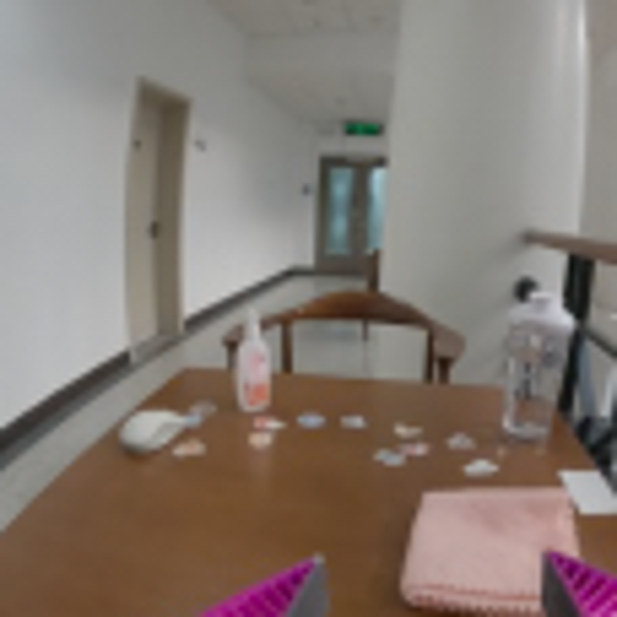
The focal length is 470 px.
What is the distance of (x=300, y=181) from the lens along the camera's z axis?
786.0 centimetres

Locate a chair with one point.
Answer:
(359, 311)

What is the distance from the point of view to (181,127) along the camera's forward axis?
393.3 centimetres

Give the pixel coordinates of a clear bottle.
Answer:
(527,359)

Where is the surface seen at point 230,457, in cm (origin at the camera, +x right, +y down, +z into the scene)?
(-10.6, 18.4, 58.0)

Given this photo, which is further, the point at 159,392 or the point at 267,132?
the point at 267,132

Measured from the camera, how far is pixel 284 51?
508.0 centimetres

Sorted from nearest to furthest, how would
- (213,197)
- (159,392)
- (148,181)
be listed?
(159,392) → (148,181) → (213,197)

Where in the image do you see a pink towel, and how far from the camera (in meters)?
(495,549), 0.349 meters

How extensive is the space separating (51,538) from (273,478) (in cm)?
27.7

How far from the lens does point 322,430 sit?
65.6 centimetres

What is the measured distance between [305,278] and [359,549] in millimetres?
7048

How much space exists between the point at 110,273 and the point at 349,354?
2004mm

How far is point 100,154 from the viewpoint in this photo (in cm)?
286.0

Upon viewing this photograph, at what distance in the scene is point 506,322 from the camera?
1679 mm

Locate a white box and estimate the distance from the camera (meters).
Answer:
(165, 430), 0.613 meters

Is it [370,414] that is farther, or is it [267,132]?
[267,132]

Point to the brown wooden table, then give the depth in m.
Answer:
[197, 533], 0.427 m

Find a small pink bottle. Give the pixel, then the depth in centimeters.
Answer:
(257, 370), 70.7 centimeters

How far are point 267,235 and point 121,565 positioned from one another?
20.758ft

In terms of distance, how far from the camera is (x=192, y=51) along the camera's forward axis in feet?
12.629

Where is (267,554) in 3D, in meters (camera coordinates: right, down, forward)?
(-0.047, 0.221, 0.395)

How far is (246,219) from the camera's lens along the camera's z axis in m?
5.710
